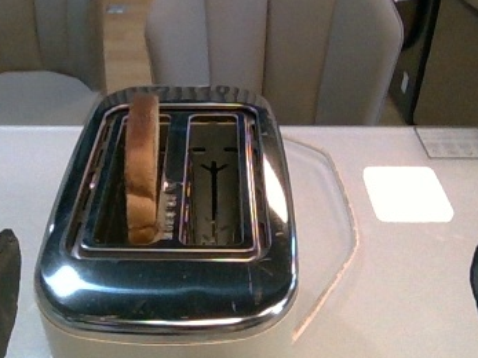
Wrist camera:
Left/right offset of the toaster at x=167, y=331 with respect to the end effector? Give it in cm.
left 2.4
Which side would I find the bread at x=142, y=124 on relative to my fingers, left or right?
left
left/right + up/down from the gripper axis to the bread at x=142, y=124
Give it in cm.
left 4.5; down 10.4
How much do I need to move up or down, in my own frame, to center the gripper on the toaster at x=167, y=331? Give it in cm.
down 15.2
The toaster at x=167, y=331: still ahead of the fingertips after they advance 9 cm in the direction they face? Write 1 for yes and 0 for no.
1
